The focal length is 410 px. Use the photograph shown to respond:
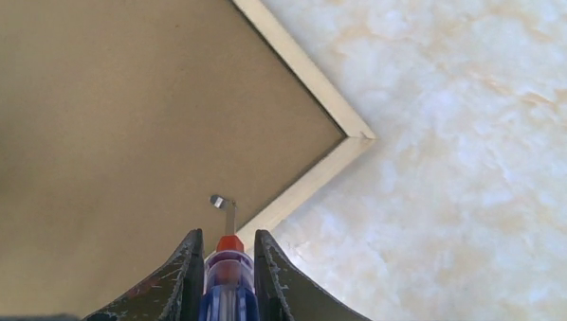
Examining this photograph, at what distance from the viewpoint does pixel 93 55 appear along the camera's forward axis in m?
0.306

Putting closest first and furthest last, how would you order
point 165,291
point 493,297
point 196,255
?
1. point 165,291
2. point 196,255
3. point 493,297

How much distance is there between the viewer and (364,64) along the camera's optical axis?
12.95 inches

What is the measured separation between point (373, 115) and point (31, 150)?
0.266m

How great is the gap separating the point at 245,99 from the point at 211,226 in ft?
0.331

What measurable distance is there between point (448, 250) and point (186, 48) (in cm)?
25.8

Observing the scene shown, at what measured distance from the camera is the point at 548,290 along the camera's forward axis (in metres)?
0.339

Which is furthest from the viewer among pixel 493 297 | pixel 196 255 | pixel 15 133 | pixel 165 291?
pixel 493 297

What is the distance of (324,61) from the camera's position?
1.070 feet

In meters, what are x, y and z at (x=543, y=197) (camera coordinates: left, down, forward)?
(-0.204, 0.030, 0.340)

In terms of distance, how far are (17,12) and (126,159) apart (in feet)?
0.464

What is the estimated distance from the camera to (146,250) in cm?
30.3

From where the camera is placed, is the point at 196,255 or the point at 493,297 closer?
the point at 196,255

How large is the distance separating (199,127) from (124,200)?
81 millimetres

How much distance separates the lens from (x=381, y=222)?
327 millimetres

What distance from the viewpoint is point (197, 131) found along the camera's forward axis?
312mm

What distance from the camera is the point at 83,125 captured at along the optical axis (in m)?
0.304

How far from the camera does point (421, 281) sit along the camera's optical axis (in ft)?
1.080

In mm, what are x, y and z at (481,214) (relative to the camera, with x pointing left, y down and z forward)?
(-154, 43, 335)

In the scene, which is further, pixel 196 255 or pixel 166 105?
pixel 166 105

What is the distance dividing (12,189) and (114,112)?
9.9 cm

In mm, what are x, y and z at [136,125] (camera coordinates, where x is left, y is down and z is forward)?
(114, -27, 308)

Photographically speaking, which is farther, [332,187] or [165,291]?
[332,187]
